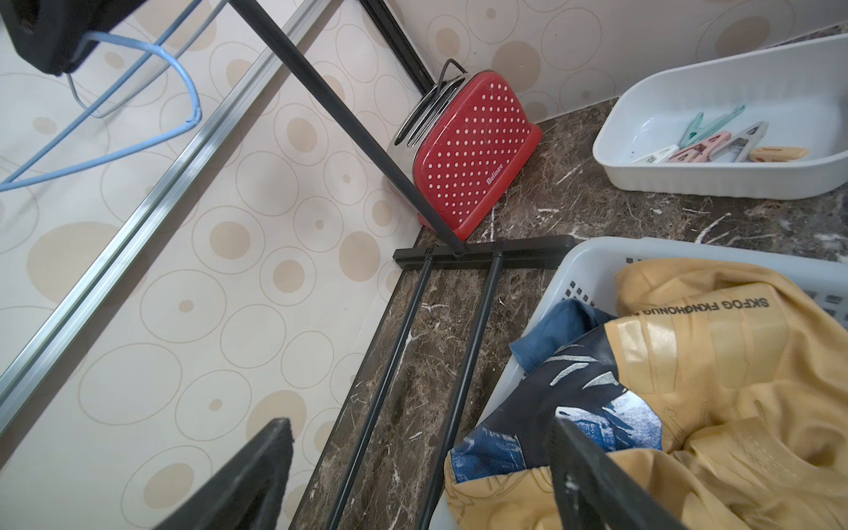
The white tray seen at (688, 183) sits 17.4 in from the gripper's fingertips.
